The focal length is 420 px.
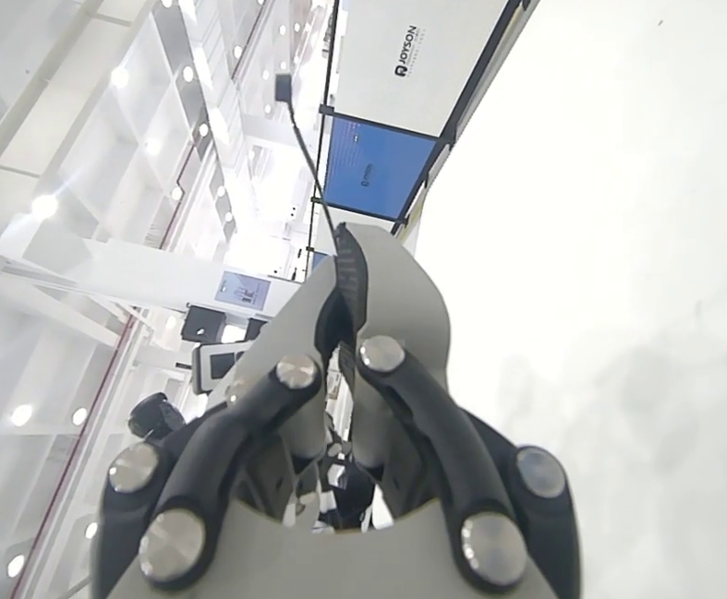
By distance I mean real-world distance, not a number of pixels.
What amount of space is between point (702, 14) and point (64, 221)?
4953mm

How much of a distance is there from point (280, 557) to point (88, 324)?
5.481 metres

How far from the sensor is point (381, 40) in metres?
1.955

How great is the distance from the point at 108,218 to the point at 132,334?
4.468 ft

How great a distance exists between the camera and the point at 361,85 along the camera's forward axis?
2.238 metres

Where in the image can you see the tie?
(305, 154)

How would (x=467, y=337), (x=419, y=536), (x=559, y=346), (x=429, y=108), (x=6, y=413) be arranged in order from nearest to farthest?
1. (x=419, y=536)
2. (x=559, y=346)
3. (x=467, y=337)
4. (x=429, y=108)
5. (x=6, y=413)

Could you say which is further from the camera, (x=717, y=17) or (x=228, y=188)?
(x=228, y=188)

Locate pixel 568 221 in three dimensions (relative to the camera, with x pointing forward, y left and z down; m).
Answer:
(0.283, -0.144, -0.057)

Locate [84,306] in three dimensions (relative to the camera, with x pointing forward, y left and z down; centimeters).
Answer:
(451.1, 302.3, 4.8)

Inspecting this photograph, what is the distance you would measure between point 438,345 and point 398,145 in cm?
272.7

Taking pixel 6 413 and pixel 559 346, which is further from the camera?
pixel 6 413

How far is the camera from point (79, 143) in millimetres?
3914

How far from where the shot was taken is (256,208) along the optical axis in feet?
19.655

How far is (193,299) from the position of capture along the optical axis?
3.866 meters

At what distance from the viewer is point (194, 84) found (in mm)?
5019

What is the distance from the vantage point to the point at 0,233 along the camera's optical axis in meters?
3.252

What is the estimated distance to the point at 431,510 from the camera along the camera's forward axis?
0.229 feet
